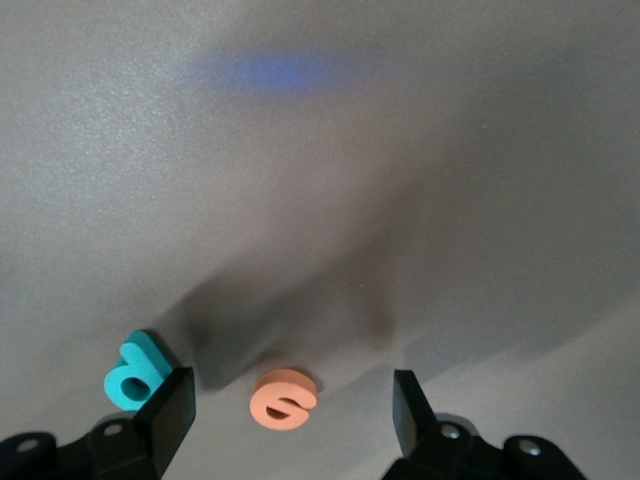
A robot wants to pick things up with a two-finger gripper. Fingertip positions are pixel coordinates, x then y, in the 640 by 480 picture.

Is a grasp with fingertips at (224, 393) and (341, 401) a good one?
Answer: Yes

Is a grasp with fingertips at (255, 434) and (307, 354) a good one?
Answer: Yes

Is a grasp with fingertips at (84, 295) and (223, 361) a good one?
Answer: No

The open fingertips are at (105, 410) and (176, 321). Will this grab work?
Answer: Yes

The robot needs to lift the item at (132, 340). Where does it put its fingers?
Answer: [[89, 346], [184, 387]]

